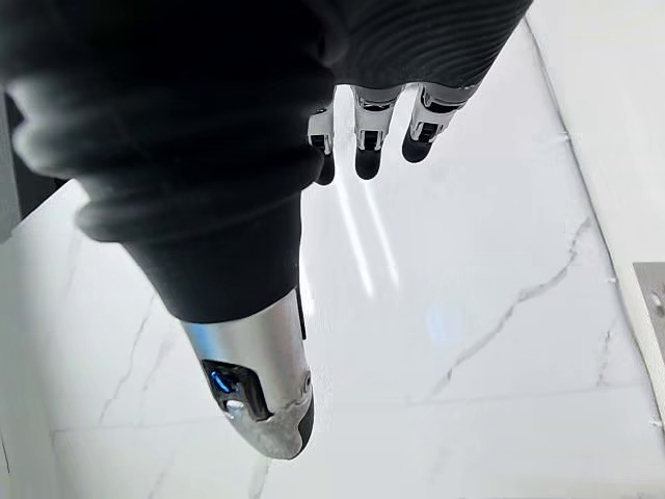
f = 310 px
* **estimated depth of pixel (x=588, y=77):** 36.6 cm
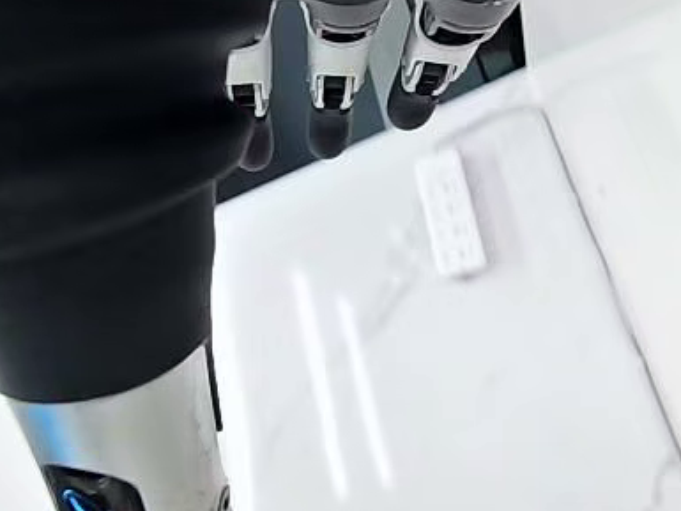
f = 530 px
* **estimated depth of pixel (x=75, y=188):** 4.5 cm
